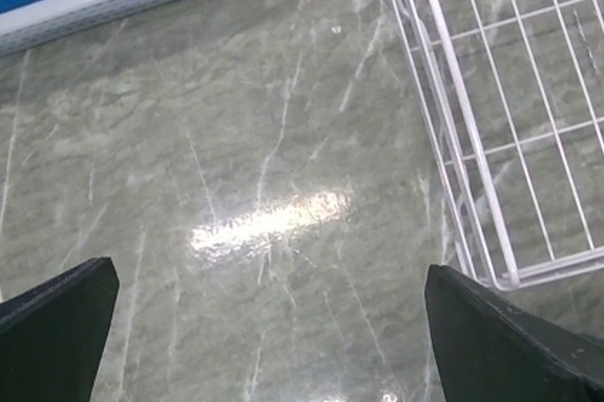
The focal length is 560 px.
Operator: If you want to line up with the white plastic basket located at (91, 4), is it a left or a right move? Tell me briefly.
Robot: My answer: left.
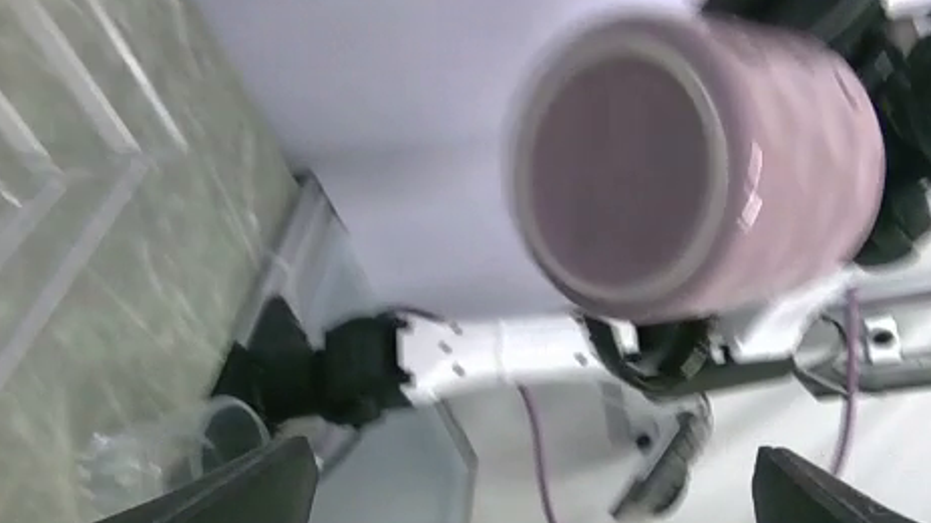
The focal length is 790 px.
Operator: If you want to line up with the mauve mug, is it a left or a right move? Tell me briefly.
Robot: My answer: right.
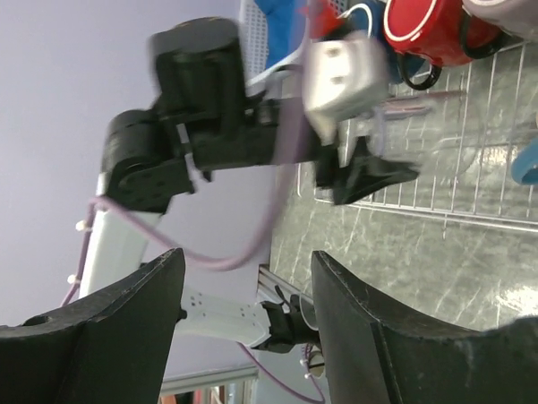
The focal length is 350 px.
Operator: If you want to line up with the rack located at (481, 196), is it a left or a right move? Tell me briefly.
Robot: My answer: right.
